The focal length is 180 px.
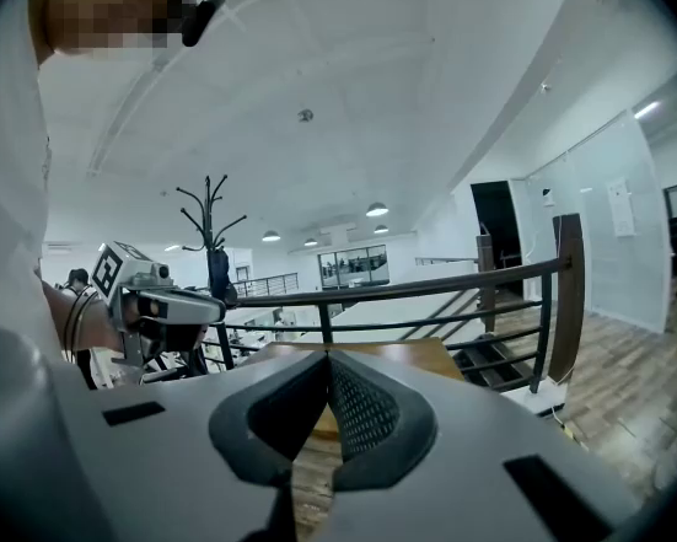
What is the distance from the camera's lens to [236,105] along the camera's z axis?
6.213 ft

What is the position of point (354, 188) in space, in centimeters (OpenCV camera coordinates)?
(47.3, -234.1, 502.2)

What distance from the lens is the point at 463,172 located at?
213.2cm

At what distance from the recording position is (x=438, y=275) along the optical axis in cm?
231.5

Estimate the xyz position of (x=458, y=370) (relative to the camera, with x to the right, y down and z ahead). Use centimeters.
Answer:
(45.5, 37.7, 59.8)

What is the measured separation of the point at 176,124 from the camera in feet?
5.93

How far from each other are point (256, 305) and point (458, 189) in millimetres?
3798

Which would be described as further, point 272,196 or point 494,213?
point 272,196

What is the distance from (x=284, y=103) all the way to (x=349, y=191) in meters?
3.25

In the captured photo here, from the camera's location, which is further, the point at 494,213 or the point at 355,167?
the point at 355,167

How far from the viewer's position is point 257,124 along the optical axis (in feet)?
7.79

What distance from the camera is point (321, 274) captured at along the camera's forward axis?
7417 mm

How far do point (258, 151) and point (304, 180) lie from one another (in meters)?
1.46

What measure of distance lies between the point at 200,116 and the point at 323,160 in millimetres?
2514

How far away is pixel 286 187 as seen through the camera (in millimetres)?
4525

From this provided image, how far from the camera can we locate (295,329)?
1232 millimetres

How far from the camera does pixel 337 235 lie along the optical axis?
6.80 meters

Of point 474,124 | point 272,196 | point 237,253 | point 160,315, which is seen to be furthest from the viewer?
point 237,253

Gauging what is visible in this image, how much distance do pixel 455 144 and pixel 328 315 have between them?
256.4 centimetres

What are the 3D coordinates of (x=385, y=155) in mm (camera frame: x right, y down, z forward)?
(1062, -2544, 3665)

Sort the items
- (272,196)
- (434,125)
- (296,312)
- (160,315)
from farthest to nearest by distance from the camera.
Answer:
1. (296,312)
2. (272,196)
3. (434,125)
4. (160,315)

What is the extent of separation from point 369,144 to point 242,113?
7.873 feet

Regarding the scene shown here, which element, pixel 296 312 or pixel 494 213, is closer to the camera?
pixel 494 213
